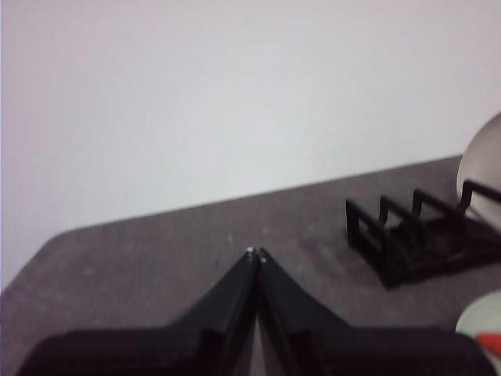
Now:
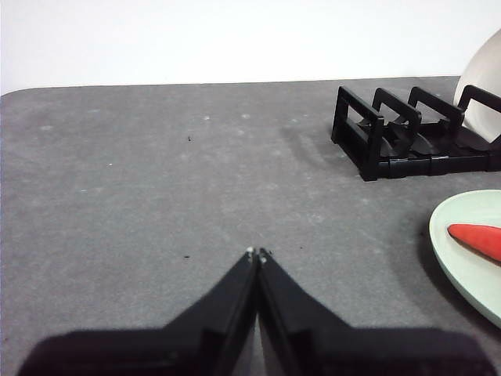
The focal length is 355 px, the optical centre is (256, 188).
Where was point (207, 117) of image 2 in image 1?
[230, 237]
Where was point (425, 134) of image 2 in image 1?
[437, 232]
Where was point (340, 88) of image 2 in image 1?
[347, 201]
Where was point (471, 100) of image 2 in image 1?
[473, 192]
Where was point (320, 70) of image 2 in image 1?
[328, 171]
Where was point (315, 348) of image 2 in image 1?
on the gripper
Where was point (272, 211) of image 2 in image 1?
hidden
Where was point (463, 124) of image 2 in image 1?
[472, 215]
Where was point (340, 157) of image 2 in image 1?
[359, 263]
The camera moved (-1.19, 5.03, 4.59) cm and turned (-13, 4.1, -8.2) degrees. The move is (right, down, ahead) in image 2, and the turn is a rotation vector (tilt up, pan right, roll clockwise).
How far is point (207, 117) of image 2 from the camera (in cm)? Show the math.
Match in image 1: (230, 237)
Lens distortion: small
Without the rotation = (230, 237) rotated by (13, -4.1, 8.2) degrees = (203, 150)
Parallax in y = 150 − 117 = 33 px
Pixels from centre = 150 − 188 = -38 px
Depth = (focal length × move down − pixels from centre × move ahead) ÷ parallax = (355 × 5.03 − (-38) × 4.59) ÷ 33 = (1785.65 − (-174.42)) ÷ 33 = 1960.07 ÷ 33 = 59.4 cm
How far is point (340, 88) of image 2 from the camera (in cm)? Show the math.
Match in image 1: (347, 201)
Lens distortion: small
Without the rotation = (347, 201) rotated by (13, -4.1, 8.2) degrees = (324, 131)
Parallax in y = 131 − 88 = 43 px
Pixels from centre = 131 − 188 = -57 px
Depth = (focal length × move down − pixels from centre × move ahead) ÷ parallax = (355 × 5.03 − (-57) × 4.59) ÷ 43 = (1785.65 − (-261.63)) ÷ 43 = 2047.28 ÷ 43 = 47.6 cm
